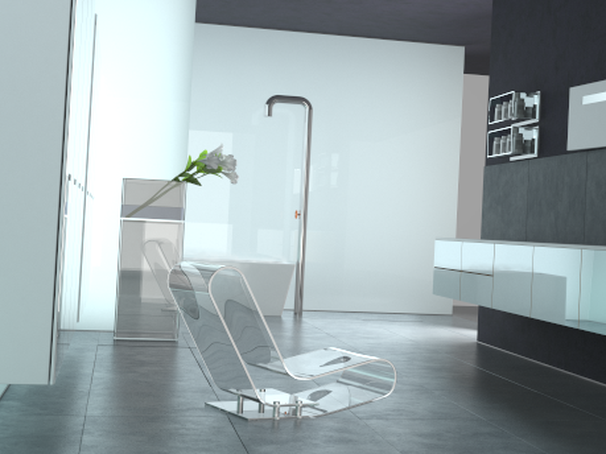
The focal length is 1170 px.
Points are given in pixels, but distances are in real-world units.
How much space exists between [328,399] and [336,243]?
877 cm

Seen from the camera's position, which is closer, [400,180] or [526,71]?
[526,71]

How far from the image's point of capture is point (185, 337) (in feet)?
37.7

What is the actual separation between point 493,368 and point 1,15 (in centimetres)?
582

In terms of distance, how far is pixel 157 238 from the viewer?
11.0 meters

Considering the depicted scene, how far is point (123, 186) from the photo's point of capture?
1097cm

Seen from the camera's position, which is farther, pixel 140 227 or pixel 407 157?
pixel 407 157

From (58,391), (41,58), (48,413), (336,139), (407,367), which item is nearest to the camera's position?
(41,58)

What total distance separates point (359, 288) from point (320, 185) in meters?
1.51

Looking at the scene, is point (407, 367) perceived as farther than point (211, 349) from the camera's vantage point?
Yes

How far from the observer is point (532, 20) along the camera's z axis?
11032mm

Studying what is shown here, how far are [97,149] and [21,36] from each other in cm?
591

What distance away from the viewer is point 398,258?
16.1 m

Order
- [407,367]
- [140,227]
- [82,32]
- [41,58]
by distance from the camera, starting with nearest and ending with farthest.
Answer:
[41,58], [82,32], [407,367], [140,227]

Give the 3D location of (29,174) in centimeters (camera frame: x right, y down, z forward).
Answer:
(-120, -23, 529)

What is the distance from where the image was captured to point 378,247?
16058 mm

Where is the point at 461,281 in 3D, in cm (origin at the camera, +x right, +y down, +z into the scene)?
(142, 49, 1040)

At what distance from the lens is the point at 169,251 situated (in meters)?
11.0

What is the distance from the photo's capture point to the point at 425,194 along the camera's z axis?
16170 mm

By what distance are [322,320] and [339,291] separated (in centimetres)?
161

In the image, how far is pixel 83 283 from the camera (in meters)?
9.24

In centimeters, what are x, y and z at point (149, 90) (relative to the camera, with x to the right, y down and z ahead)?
(-151, -136, 1179)

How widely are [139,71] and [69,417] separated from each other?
19.0 feet
